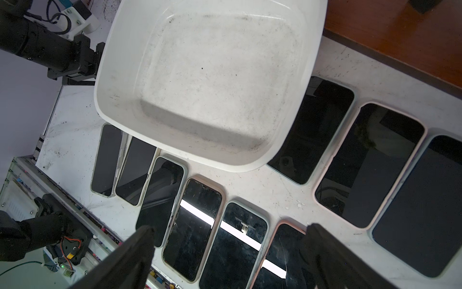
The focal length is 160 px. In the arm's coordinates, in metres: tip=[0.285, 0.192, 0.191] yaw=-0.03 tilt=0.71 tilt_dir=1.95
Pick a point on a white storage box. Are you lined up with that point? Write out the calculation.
White storage box: pixel (212, 75)
Going straight down, the gripper lands at: (264, 195)
Gap right in the image ~ -0.090 m
Gap up in the image ~ 0.205 m
Image right, in the arm's axes = (cos(yaw), sin(yaw)) = (cos(-0.03), sin(-0.03)) = (1.000, -0.030)
Image up, in the arm's axes = (-sin(yaw), cos(yaw)) = (0.030, 1.000)
Move = gap right * image right + gap up * image up = -0.090 * (1.000, -0.030) + 0.205 * (0.030, 1.000) = (-0.084, 0.208) m
New position = tip + move = (0.285, 0.192) + (-0.084, 0.208) = (0.201, 0.400) m
Length of the move = sqrt((-0.084)**2 + 0.208**2) = 0.224 m
Lined up (within 0.02 m)? 0.224 >= 0.02, so no
